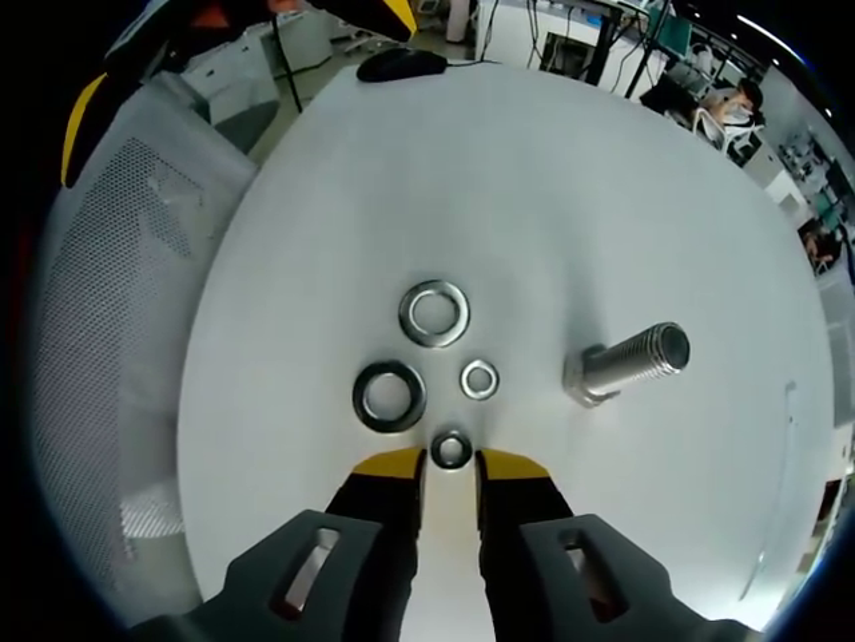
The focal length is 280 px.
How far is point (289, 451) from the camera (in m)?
0.12
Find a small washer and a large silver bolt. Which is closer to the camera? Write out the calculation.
Small washer: pixel (476, 367), depth ≈ 13.5 cm
Large silver bolt: pixel (655, 353), depth ≈ 7.3 cm
Comparison: 7.3 < 13.5
Answer: large silver bolt
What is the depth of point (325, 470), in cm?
11.9
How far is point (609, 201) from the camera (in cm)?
17.4
